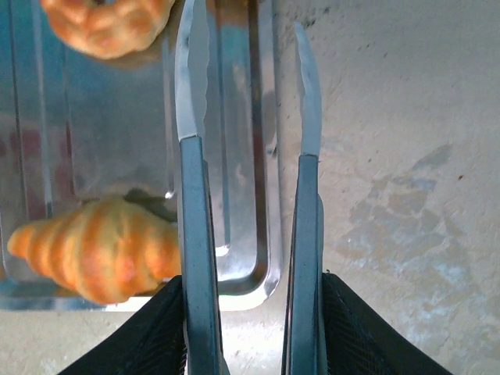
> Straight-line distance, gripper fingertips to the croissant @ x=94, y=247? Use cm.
15.1
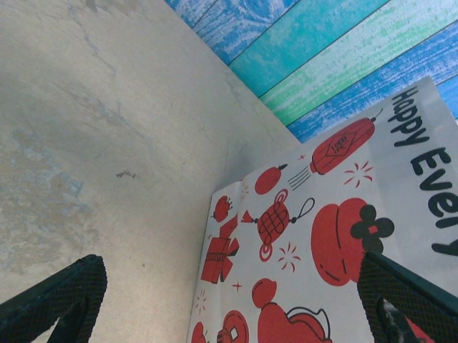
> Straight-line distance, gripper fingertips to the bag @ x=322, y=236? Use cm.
12.8
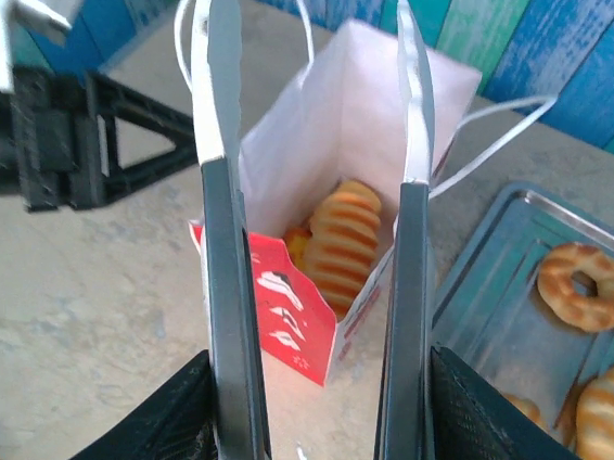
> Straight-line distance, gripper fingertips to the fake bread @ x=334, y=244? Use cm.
29.7
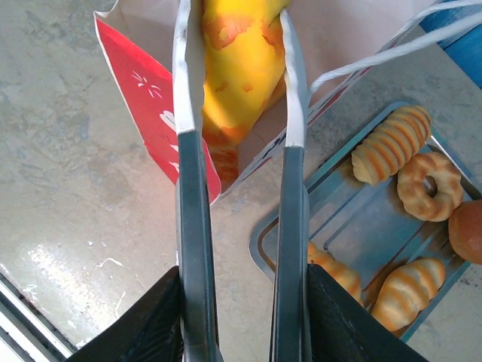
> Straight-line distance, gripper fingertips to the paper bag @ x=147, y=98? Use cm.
14.3
